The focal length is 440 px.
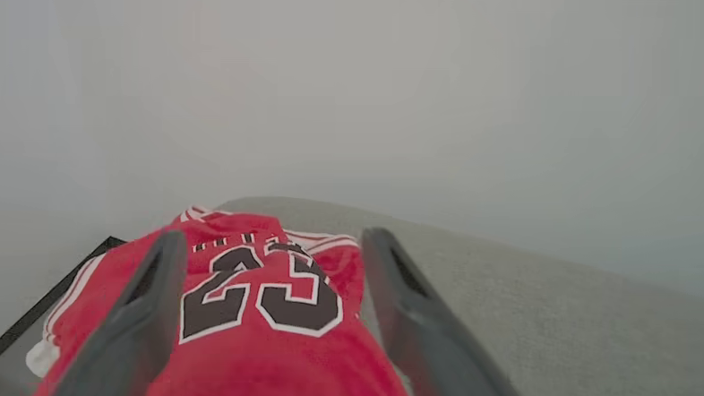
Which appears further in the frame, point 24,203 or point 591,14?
point 24,203

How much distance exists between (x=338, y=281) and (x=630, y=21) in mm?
306

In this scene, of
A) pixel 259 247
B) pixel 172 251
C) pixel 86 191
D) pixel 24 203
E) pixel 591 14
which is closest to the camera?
pixel 172 251

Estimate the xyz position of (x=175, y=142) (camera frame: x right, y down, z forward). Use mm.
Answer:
(-238, -75, 566)

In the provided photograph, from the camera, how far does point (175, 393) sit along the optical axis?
208mm

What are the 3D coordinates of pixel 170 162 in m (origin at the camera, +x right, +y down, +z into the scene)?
(-0.257, -0.049, 0.597)

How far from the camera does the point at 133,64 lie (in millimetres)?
511

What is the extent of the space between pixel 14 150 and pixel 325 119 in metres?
0.406

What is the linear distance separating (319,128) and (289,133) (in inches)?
1.48

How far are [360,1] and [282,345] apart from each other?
322mm

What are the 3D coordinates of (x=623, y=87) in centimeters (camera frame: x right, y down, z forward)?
(22.4, -9.3, 40.0)

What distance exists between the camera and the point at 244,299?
23.7 cm

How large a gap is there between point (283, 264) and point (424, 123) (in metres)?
0.253

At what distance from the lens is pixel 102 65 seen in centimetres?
52.6

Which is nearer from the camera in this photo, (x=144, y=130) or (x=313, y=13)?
(x=313, y=13)

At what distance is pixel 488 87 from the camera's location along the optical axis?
0.426 meters

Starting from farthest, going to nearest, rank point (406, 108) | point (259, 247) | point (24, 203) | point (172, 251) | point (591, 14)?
point (24, 203) > point (406, 108) > point (591, 14) > point (259, 247) > point (172, 251)

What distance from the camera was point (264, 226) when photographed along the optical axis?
0.344 meters

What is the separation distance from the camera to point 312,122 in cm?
49.2

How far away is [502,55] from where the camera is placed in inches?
16.03

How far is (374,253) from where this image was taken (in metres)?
0.096

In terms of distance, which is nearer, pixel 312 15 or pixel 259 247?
pixel 259 247
